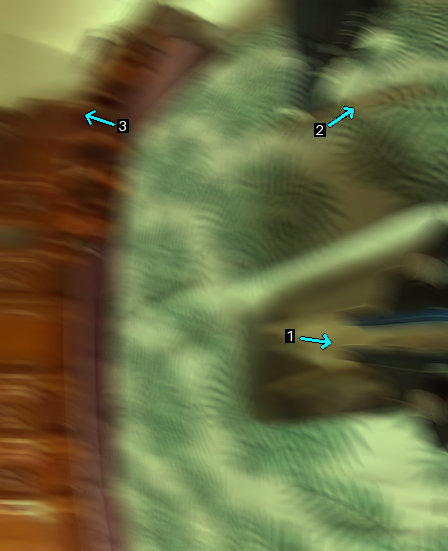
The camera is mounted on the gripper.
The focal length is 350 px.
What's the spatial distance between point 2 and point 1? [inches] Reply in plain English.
Estimated: 9.9in.
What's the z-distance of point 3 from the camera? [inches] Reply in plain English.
58.3in, roughly.
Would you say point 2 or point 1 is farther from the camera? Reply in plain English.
It's point 2.
